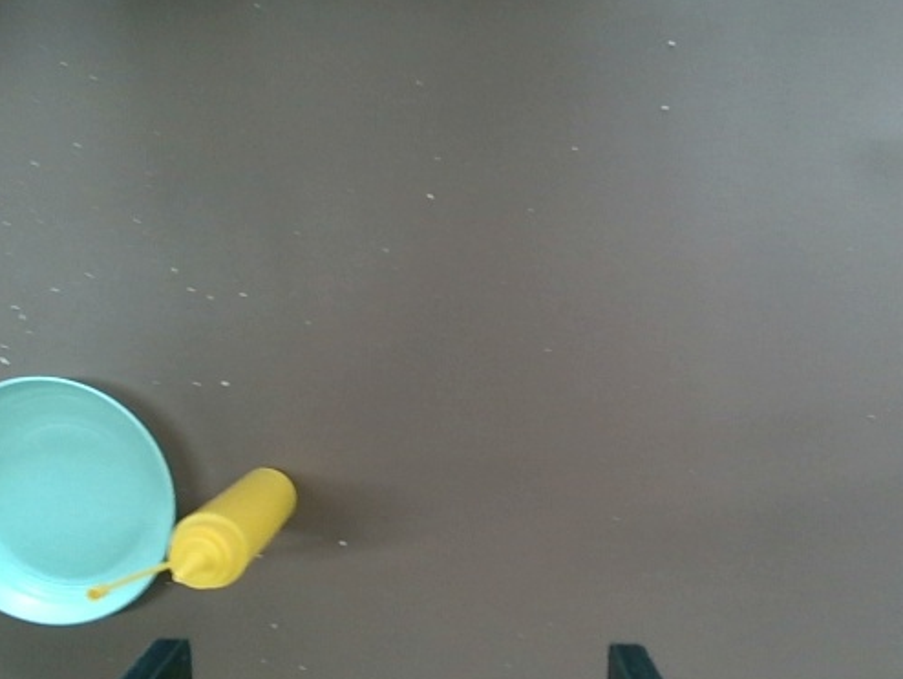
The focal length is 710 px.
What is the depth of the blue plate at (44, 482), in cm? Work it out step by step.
Real span: about 19.4 cm
Opposite edges: (16, 617), (78, 385)
Span in pixels = sqrt((78 - 16)^2 + (617 - 385)^2) = 240 px
Distance from the camera = focal length * real span / span in pixels = 710 * 19.4 / 240 = 57.4 cm
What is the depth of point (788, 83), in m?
0.518
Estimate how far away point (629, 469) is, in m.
0.555
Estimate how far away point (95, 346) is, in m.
0.555
